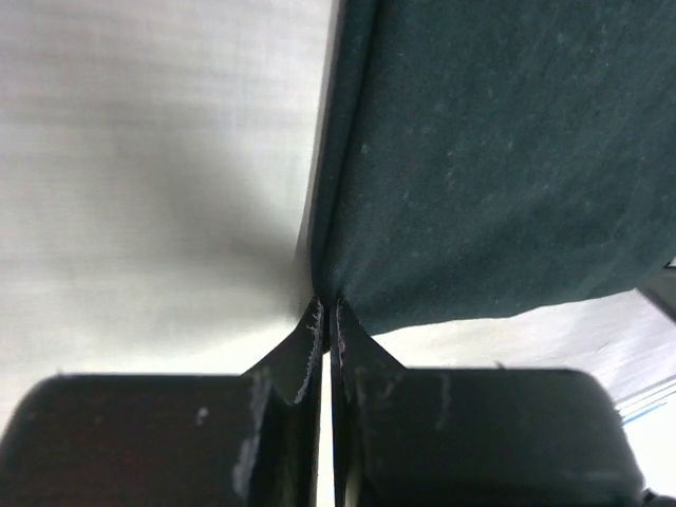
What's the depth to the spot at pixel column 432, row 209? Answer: 15 cm
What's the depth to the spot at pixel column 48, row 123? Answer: 9 cm
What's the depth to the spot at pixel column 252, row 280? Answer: 13 cm
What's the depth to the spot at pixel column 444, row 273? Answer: 17 cm
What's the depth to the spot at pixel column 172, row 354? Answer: 13 cm
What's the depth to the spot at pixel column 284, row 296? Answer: 14 cm
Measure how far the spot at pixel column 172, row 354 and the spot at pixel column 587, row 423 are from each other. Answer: 13 cm
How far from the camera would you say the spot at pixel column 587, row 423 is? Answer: 3 cm
